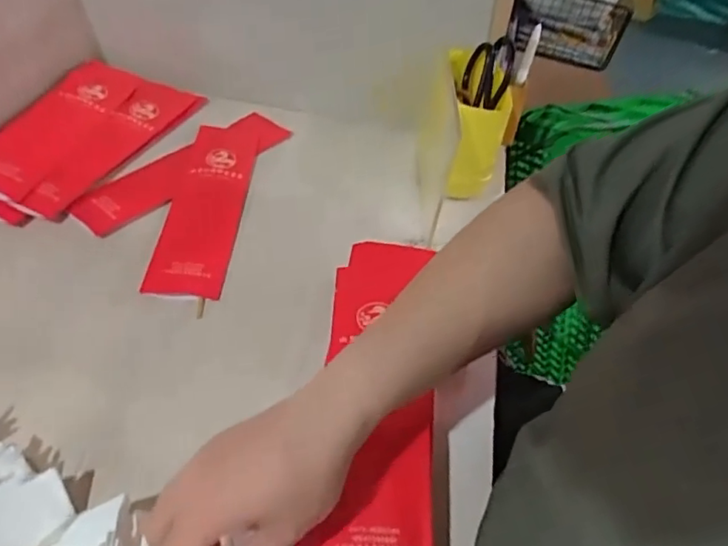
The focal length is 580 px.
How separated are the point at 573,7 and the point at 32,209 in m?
0.69

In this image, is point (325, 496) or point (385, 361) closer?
point (325, 496)

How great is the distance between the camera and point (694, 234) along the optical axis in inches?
11.34

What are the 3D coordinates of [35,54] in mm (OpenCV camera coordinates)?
(-434, -289, 762)

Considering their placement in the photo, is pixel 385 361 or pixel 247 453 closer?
pixel 247 453

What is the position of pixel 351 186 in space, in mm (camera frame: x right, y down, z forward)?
(-15, -101, 677)

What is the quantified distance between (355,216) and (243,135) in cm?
20.1

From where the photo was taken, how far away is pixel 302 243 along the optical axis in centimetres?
60.9

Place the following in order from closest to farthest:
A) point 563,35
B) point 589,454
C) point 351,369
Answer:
point 589,454, point 351,369, point 563,35

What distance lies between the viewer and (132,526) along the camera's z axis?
15.15 inches

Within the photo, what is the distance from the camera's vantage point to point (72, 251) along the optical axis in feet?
1.88

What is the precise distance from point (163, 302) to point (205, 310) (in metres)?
0.04

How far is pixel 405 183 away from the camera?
692 millimetres

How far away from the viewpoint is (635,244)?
1.047 ft

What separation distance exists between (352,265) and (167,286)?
0.581 ft

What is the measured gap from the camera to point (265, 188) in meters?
0.66

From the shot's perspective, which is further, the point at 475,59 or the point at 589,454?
the point at 475,59

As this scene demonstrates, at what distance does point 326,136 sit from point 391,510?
0.50 m

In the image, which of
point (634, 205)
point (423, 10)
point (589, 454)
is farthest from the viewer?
point (423, 10)

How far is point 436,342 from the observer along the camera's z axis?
14.24 inches

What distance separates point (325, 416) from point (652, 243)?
0.20 metres

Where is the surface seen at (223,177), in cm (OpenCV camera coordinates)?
(-16.2, -11.1, 66.7)

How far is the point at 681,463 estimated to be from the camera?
222 mm
